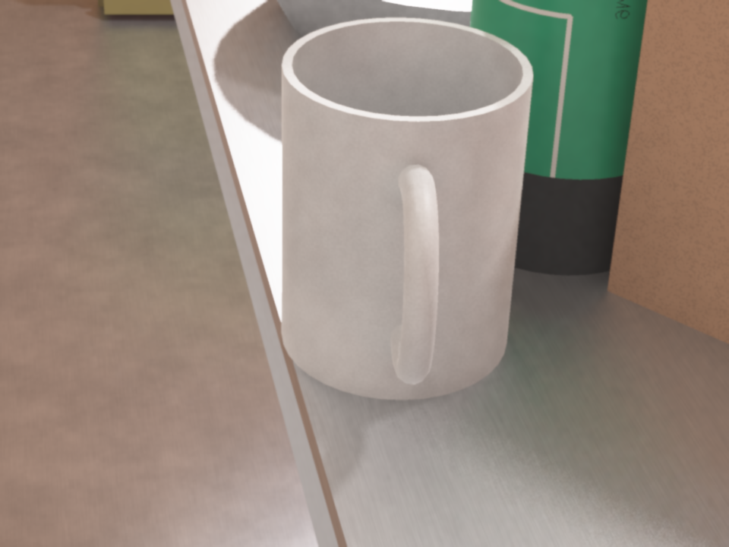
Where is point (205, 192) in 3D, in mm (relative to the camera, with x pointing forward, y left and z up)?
(1968, 211, 107)

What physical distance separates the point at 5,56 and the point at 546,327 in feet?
6.372

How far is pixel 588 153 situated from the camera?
1.698 feet

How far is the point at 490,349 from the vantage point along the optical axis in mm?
484

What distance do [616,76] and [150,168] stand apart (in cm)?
156.5

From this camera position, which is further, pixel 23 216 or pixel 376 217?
pixel 23 216

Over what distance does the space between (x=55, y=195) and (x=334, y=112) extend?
1.570 metres

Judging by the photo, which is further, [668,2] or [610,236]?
[610,236]

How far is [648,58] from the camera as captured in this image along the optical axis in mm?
486

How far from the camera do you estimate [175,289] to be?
1765 mm

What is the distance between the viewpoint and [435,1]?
0.758 metres

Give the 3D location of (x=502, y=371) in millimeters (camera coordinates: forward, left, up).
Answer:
(492, -46, -32)

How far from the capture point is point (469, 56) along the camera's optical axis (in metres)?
0.486

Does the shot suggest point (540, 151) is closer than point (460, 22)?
Yes

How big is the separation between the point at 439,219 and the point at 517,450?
7.6 centimetres

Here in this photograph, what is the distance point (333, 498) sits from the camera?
1.426 ft

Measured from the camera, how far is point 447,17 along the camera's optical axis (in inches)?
25.39
